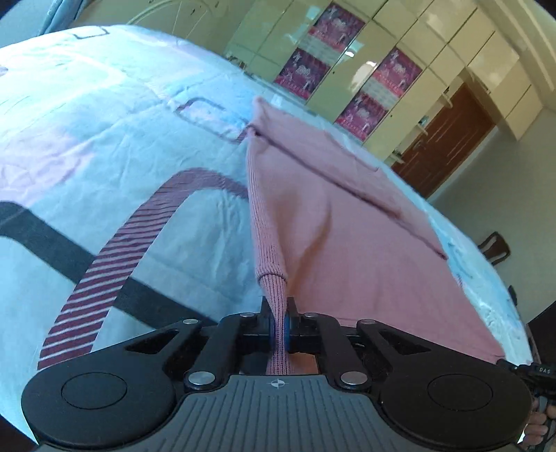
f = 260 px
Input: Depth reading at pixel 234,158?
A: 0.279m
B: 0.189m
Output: A
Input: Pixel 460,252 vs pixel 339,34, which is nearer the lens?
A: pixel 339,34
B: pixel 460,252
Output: B
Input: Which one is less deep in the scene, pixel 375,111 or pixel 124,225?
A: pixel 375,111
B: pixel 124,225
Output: B
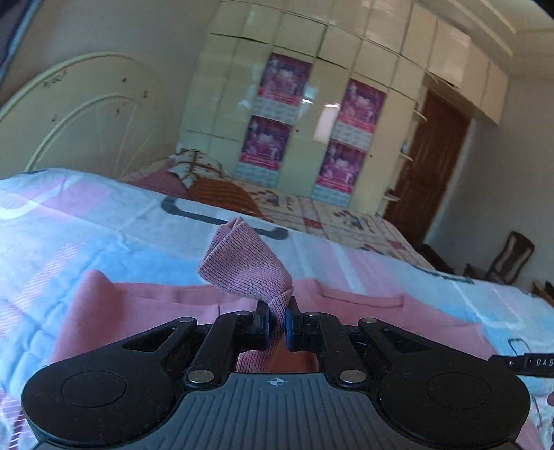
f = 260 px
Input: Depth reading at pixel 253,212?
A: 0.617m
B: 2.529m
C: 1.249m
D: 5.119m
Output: C
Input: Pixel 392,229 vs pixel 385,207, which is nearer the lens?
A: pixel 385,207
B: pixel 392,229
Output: B
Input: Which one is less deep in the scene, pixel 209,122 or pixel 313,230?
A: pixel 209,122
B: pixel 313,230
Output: B
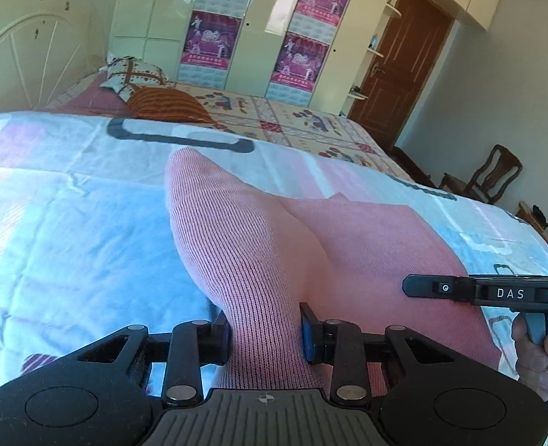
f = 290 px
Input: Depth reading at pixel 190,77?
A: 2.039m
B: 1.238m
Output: A
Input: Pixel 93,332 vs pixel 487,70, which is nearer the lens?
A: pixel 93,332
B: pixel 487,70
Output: A
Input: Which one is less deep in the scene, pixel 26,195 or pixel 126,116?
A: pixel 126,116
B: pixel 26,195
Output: B
